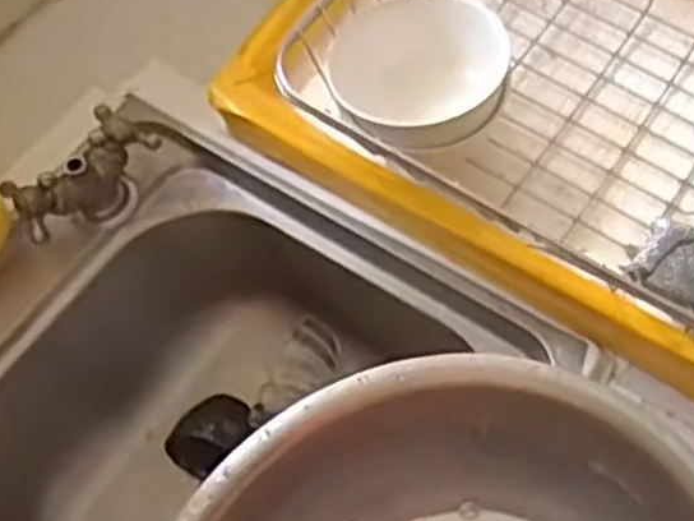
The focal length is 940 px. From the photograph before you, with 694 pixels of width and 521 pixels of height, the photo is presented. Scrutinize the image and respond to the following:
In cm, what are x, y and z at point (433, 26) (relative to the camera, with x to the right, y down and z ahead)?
(5.7, -14.8, 59.9)

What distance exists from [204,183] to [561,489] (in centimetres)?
33.8

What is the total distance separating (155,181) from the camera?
71.2 cm

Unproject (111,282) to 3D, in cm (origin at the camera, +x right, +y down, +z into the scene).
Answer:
(-16.8, 1.7, 77.1)

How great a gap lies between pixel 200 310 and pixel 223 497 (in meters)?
0.304

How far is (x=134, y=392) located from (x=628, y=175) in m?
0.417

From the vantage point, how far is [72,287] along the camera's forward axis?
692mm

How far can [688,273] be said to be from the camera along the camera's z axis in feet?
1.776

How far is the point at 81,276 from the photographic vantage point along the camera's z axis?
0.697 meters

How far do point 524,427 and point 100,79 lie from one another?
43.5 centimetres

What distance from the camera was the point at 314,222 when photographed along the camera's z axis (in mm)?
672

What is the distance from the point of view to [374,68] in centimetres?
59.6

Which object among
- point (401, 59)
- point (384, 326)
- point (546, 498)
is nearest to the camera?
point (546, 498)

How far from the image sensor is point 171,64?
0.752 meters

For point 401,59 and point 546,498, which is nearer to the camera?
point 546,498

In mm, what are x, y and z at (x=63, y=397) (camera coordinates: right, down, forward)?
(-200, 102, 763)

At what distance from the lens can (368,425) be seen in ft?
1.666

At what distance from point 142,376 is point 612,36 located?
1.456ft

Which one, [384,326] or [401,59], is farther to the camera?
[384,326]

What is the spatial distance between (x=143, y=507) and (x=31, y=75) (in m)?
0.335

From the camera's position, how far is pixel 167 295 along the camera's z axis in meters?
0.781

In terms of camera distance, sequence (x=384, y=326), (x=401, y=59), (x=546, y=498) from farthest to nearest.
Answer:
1. (x=384, y=326)
2. (x=401, y=59)
3. (x=546, y=498)
